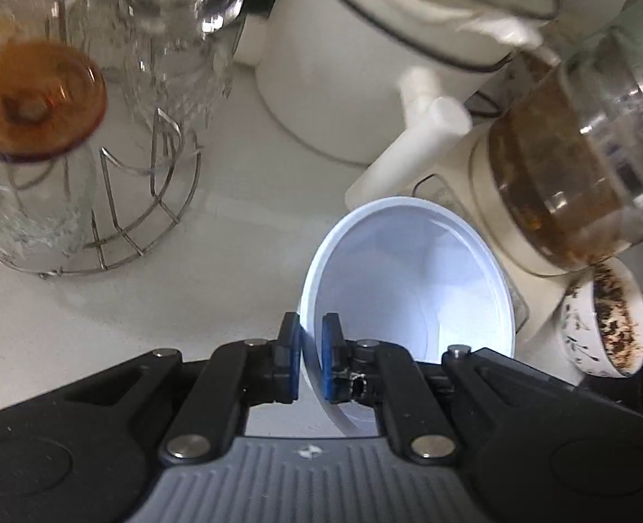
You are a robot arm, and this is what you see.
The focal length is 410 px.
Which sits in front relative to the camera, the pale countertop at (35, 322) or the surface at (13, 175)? The surface at (13, 175)
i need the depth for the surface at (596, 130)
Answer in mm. About 218mm
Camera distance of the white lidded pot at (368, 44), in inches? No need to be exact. About 8in
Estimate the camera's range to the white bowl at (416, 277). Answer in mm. About 212mm
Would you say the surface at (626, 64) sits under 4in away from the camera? No
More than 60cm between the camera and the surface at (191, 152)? No
